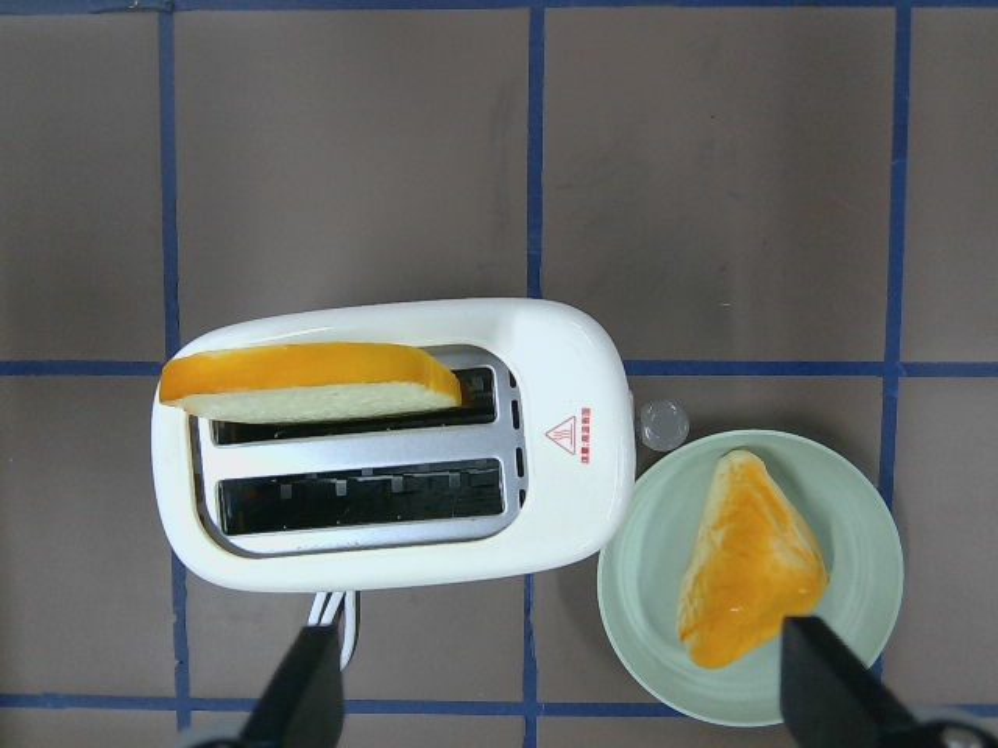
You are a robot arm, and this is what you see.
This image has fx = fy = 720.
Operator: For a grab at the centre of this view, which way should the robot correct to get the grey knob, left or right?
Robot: Right
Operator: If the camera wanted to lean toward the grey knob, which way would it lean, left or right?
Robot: Right
